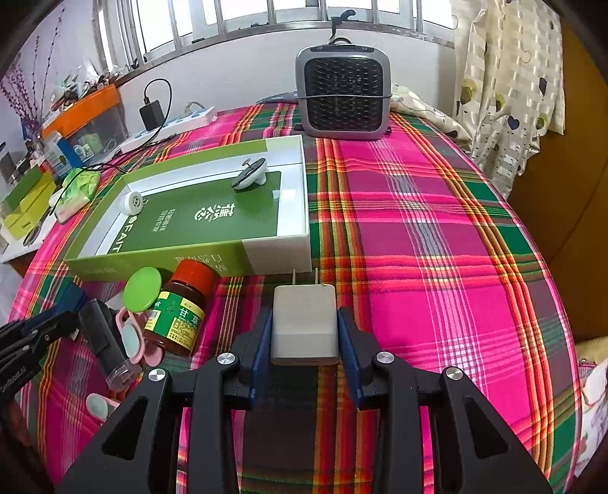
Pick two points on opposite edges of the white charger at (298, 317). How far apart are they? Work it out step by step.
Actual size: about 3.1 cm
Edges: (273, 317), (336, 317)
Apparent size = 336 - 273 = 63 px
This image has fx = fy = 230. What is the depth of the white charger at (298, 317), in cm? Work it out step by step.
Depth = focal length * actual size / apparent size = 230 * 3.1 / 63 = 11.3 cm
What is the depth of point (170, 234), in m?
0.188
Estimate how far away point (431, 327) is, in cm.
12.0
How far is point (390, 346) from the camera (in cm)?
11.6
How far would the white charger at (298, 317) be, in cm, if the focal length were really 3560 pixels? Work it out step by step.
Depth = focal length * actual size / apparent size = 3560 * 3.1 / 63 = 175.2 cm
